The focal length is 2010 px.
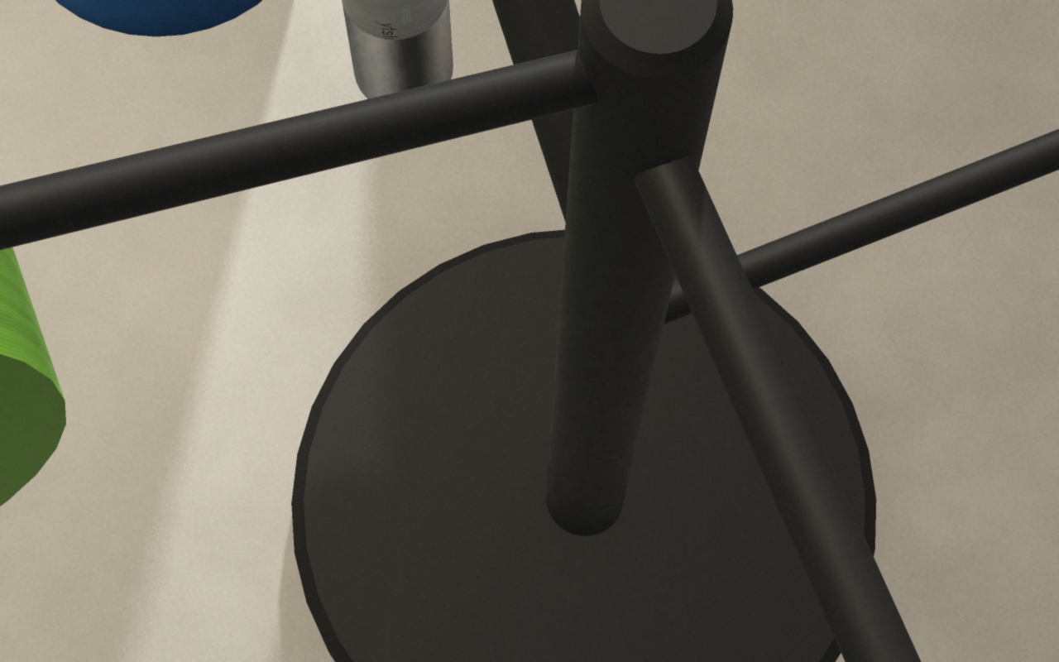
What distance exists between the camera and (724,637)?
433 mm

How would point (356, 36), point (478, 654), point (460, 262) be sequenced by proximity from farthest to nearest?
point (460, 262), point (478, 654), point (356, 36)

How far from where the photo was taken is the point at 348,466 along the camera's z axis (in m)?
0.445

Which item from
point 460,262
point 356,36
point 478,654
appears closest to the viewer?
point 356,36

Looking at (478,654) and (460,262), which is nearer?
(478,654)

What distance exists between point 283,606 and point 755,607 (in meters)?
0.105

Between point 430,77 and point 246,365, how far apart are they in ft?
0.309

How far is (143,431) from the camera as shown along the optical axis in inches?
18.16

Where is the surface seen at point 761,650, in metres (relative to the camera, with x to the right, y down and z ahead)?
(0.050, 0.069, 0.432)

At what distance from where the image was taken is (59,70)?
0.490 metres

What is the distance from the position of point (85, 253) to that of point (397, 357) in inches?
3.23

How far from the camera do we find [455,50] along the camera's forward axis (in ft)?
1.617

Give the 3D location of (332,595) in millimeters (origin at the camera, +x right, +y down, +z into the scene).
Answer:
(-43, 57, 435)

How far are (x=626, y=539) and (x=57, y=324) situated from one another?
5.61 inches

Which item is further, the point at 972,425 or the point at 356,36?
the point at 972,425

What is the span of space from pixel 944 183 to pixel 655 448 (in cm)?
13.5

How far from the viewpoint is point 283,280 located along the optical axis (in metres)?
0.473

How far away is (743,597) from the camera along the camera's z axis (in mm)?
436

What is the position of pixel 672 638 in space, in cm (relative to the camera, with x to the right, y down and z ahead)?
(3.1, 6.6, 43.3)

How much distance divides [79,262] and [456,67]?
0.102 m

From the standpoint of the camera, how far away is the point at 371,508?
1.449ft

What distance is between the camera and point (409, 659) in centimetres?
43.1

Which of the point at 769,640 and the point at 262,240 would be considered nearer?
the point at 769,640
